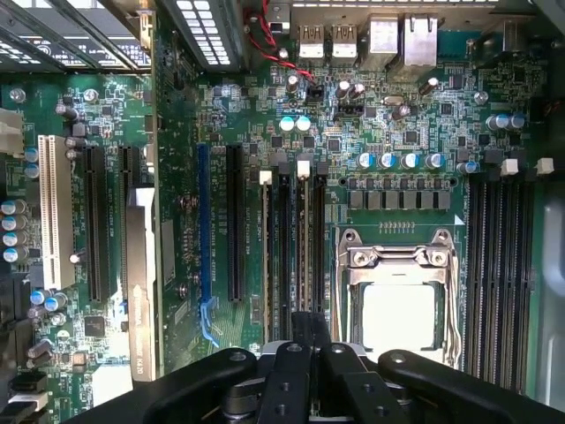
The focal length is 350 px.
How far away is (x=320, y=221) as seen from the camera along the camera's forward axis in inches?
8.05

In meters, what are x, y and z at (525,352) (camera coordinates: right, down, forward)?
(0.151, 0.085, 0.213)

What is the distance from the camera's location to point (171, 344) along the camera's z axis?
5.87 inches

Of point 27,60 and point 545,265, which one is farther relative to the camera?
point 545,265

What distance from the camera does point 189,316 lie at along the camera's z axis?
6.91 inches

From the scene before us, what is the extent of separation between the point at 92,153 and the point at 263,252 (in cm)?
11.1

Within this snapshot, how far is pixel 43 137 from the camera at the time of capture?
18.6 cm

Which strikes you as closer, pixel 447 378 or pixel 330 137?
pixel 447 378

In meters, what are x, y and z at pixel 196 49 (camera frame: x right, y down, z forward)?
(-0.041, -0.081, 0.167)

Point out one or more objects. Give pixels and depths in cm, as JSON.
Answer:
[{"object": "CPU socket", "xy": [398, 309], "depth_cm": 20.5}]

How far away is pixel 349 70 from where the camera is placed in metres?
0.20

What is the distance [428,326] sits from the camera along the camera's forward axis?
20.6 centimetres

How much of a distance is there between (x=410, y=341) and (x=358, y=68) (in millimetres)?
163

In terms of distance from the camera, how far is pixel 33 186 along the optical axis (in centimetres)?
19.9

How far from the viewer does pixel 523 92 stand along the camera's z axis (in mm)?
206

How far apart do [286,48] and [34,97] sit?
0.15 m

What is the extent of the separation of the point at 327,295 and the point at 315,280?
1.2 centimetres
